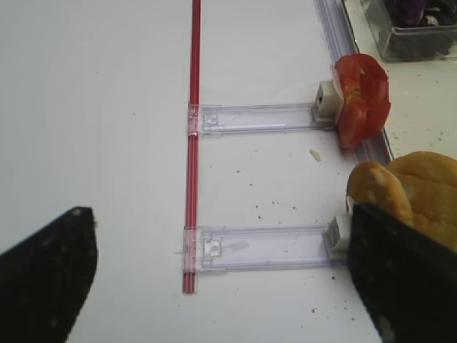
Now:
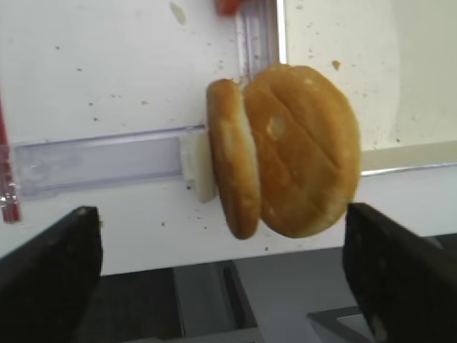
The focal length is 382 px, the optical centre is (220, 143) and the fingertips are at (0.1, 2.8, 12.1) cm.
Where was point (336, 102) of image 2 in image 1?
[448, 156]
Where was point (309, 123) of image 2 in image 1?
[432, 173]
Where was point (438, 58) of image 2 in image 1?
out of view
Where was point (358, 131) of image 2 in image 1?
out of view
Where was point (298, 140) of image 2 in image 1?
[427, 190]
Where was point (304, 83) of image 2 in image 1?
[420, 154]
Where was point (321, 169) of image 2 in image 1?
[450, 196]
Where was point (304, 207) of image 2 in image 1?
[447, 233]
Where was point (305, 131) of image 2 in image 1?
[431, 181]
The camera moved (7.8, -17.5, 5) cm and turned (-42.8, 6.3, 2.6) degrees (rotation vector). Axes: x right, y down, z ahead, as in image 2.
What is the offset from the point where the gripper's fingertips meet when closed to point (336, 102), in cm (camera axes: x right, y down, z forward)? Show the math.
In image 1: (448, 156)
Lens distortion: small
Corrected for the turn = (448, 156) rotated by (42.8, -6.3, -2.6) degrees = (447, -190)
Parallax in y = -190 - 102 = -292 px
Pixels from centre = -190 - 143 = -333 px
Depth = (focal length × move down - pixels from centre × move ahead) / parallax = (382 × (-17.5) - (-333) × 5) / (-292) = (-6685 - (-1665)) / (-292) = -5020 / (-292) = 17.2 cm
Right of the camera = (x - centre x) × depth / focal length = (336 - 220) × 17.2 / 382 = 5.2 cm
Down from the camera = (y - centre y) × depth / focal length = (102 - 143) × 17.2 / 382 = -1.8 cm
Offset = (right, down, depth) - fingertips = (5.2, -1.8, 17.2) - (0.1, 2.8, 12.1) = (5.1, -4.6, 5.1) cm
If I closed now, would that point be between the fingertips? no
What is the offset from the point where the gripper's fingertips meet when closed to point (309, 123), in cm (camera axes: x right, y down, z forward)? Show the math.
In image 1: (432, 173)
Lens distortion: small
Corrected for the turn = (432, 173) rotated by (42.8, -6.3, -2.6) degrees = (421, -163)
Parallax in y = -163 - 123 = -286 px
Pixels from centre = -163 - 143 = -306 px
Depth = (focal length × move down - pixels from centre × move ahead) / parallax = (382 × (-17.5) - (-306) × 5) / (-286) = (-6685 - (-1530)) / (-286) = -5155 / (-286) = 18.0 cm
Right of the camera = (x - centre x) × depth / focal length = (309 - 220) × 18.0 / 382 = 4.2 cm
Down from the camera = (y - centre y) × depth / focal length = (123 - 143) × 18.0 / 382 = -0.9 cm
Offset = (right, down, depth) - fingertips = (4.2, -0.9, 18.0) - (0.1, 2.8, 12.1) = (4.1, -3.7, 5.9) cm
If I closed now, would that point be between the fingertips? no
